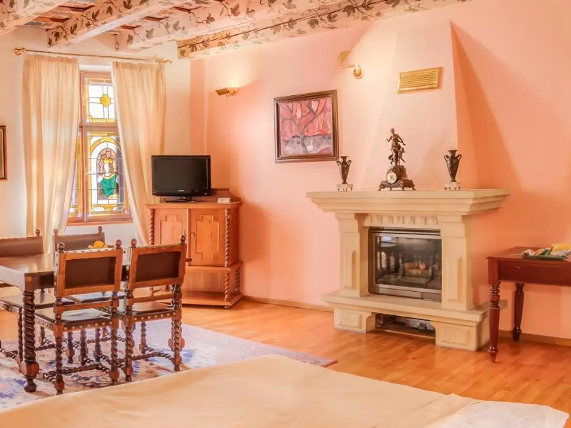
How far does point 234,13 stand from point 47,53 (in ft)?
7.16

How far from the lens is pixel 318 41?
22.5 ft

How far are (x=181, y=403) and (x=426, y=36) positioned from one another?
4.61 metres

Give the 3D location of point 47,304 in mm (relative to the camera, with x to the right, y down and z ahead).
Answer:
(-1603, 609, 4323)

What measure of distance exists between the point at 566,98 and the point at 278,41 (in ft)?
9.61

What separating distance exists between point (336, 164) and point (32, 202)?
10.3 feet

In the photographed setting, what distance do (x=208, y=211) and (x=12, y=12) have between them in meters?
2.78

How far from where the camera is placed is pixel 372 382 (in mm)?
2460

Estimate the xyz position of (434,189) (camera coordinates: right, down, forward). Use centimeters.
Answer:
(120, -20, 570)

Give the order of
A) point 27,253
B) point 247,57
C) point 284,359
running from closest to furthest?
point 284,359 → point 27,253 → point 247,57

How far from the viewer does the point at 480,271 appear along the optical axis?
5757 millimetres

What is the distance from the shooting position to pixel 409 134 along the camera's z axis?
593 centimetres

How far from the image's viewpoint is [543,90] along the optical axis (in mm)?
5555

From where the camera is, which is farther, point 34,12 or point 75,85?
point 75,85

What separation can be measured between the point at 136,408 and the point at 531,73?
4587 mm

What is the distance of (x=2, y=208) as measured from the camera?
6.62 metres

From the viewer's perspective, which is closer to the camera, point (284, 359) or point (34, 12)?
point (284, 359)

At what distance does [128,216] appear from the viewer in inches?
302

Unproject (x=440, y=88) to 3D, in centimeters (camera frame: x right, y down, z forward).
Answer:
(126, -104, 578)

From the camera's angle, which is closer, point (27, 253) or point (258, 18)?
point (27, 253)

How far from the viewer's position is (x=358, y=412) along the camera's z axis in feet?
6.92

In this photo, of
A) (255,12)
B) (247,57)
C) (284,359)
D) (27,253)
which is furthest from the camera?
(247,57)

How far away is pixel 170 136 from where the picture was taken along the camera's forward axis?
7827 millimetres
